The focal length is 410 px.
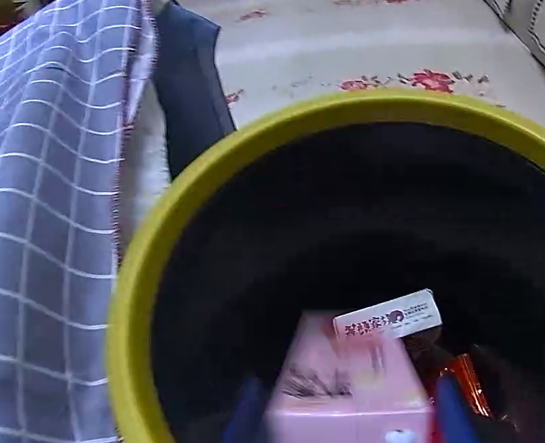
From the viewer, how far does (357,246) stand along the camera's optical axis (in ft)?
0.848

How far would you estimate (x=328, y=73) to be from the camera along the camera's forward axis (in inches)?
44.00

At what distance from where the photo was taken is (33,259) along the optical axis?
0.518 feet

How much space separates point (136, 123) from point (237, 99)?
89.8 centimetres

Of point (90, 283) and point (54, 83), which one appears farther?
point (54, 83)

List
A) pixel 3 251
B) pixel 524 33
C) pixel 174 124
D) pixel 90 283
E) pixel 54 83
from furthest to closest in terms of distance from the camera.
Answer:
1. pixel 524 33
2. pixel 174 124
3. pixel 54 83
4. pixel 90 283
5. pixel 3 251

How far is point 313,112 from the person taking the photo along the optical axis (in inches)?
8.30

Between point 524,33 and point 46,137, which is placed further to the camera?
point 524,33

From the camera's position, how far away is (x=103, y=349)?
16.5 cm

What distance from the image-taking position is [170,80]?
16.21 inches

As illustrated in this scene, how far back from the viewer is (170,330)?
0.180 m

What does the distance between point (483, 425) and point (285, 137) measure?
170mm

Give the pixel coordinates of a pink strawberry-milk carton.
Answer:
(351, 433)

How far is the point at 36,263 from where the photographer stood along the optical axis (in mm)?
159

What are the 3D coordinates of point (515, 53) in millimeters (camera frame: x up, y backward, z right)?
(559, -1046, 719)

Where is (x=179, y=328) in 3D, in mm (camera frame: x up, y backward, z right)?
(-48, -186, -45)

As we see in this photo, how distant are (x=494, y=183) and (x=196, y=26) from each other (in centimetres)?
34.8

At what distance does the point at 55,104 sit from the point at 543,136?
274 mm

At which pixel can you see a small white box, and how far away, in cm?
[391, 319], 25.9 cm
